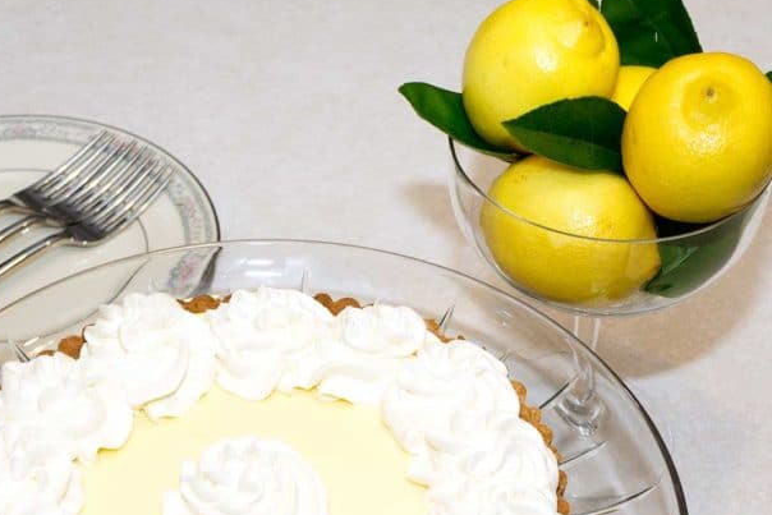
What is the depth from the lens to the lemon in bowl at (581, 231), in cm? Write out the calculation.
Edges: (481, 230), (654, 230)
True span across the view ≈ 6.9 cm
Span in pixels = 654 − 481 = 173 px
Focal length ≈ 1670 px
Distance from the camera = focal length × true span ÷ span in pixels = 1670 × 6.9 ÷ 173 = 66.6 cm
